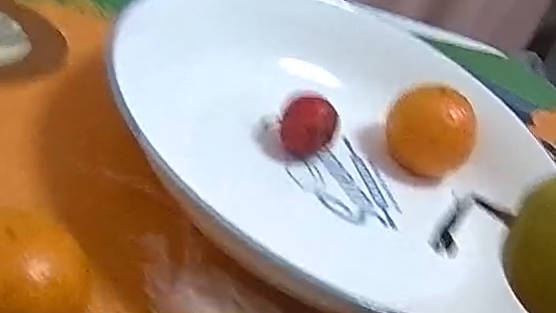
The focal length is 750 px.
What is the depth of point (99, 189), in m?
0.27
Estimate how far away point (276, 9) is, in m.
0.34
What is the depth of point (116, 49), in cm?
25.6
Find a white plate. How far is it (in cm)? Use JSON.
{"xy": [207, 60], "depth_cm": 31.3}
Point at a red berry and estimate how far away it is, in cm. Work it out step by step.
Location: (308, 123)
Edge pixels: (308, 94), (308, 158)
Size in the image = 158 - 94 = 64 px
Physical size ≈ 2.6 cm
Distance from the camera = focal length · physical size / size in the image = 750 · 2.6 / 64 = 30.5 cm
